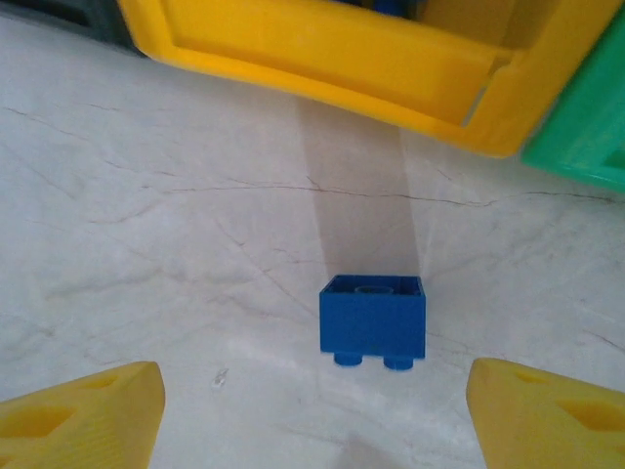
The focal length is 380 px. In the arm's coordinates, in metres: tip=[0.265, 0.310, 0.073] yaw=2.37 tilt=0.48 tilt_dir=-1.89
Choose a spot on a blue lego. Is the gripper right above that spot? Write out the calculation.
Blue lego: pixel (372, 318)
Going straight down, the gripper lands at: (332, 347)
Error right in the image ≈ 0.012 m
Error up in the image ≈ 0.010 m
Image right, in the arm's axes = (cos(yaw), sin(yaw)) = (cos(2.37), sin(2.37)) = (-0.717, 0.697)
Image up, in the arm's axes = (-sin(yaw), cos(yaw)) = (-0.697, -0.717)
Move = error right · image right + error up · image up = 0.012 · (-0.717, 0.697) + 0.010 · (-0.697, -0.717) = (-0.016, 0.001) m
Target = tip + move = (0.265, 0.310) + (-0.016, 0.001) = (0.249, 0.311) m
Length of the move = √((-0.016)² + 0.001²) = 0.016 m
Lined up (within 0.02 m)? 0.016 < 0.02, so yes
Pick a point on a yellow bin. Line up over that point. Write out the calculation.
Yellow bin: pixel (322, 49)
Going straight down, the gripper lands at: (332, 347)
Error right in the image ≈ 0.001 m
Error up in the image ≈ 0.083 m
Image right, in the arm's axes = (cos(yaw), sin(yaw)) = (cos(2.37), sin(2.37)) = (-0.717, 0.697)
Image up, in the arm's axes = (-sin(yaw), cos(yaw)) = (-0.697, -0.717)
Move = error right · image right + error up · image up = 0.001 · (-0.717, 0.697) + 0.083 · (-0.697, -0.717) = (-0.059, -0.059) m
Target = tip + move = (0.265, 0.310) + (-0.059, -0.059) = (0.206, 0.251) m
Length of the move = √((-0.059)² + (-0.059)²) = 0.083 m
Lined up already (within 0.02 m)? 0.083 ≥ 0.02, so no
